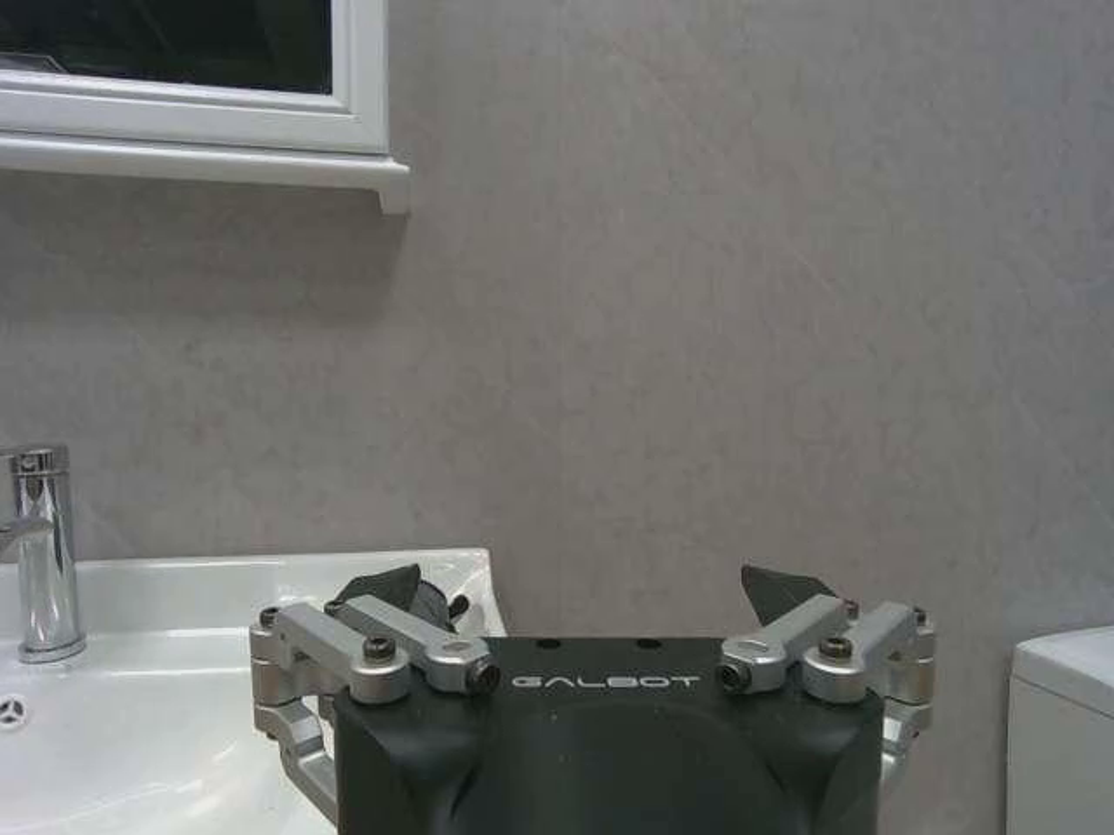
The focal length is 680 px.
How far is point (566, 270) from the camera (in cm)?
76.2
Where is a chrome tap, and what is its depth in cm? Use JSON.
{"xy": [40, 531], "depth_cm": 58.5}
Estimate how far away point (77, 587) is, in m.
0.62
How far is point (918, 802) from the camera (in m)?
0.87
